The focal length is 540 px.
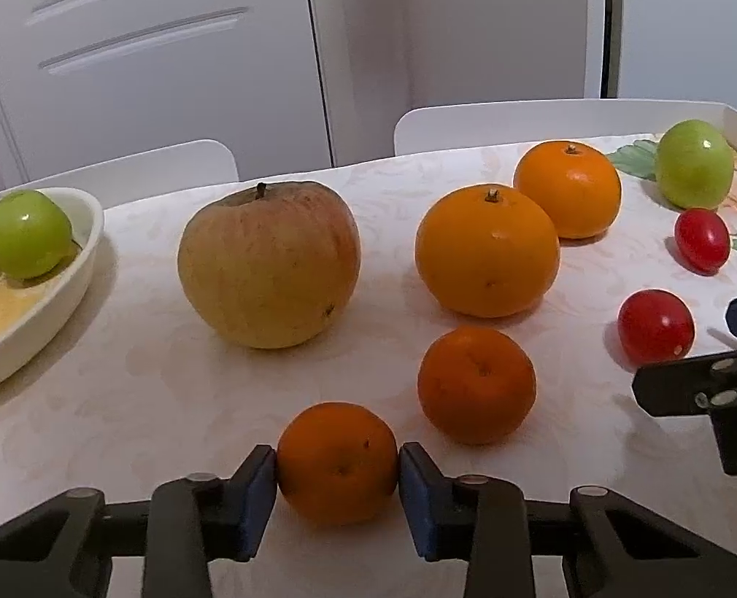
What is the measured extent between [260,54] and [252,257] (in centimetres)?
104.9

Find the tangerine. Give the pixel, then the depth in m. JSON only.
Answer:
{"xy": [336, 462], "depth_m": 0.137}

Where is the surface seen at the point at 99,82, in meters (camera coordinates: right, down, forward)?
(-0.593, -0.497, 1.046)

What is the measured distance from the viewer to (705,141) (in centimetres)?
26.6

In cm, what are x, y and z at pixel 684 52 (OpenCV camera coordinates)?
(28.4, -22.4, 39.2)

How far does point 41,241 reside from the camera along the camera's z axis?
25.9cm

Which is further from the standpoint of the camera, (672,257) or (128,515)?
(672,257)

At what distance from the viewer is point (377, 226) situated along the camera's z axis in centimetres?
29.3

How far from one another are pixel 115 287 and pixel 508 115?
0.872 ft

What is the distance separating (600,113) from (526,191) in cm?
13.9

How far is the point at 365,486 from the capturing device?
0.451ft

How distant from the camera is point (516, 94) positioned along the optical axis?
0.568 metres

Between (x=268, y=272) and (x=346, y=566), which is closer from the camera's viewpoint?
(x=346, y=566)

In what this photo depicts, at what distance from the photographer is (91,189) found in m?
0.328

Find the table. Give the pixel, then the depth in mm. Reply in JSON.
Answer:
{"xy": [127, 399], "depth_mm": 206}

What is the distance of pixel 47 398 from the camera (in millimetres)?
209

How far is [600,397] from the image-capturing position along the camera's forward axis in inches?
7.40

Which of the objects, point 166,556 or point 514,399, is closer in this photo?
point 166,556

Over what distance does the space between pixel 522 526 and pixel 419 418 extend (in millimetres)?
107
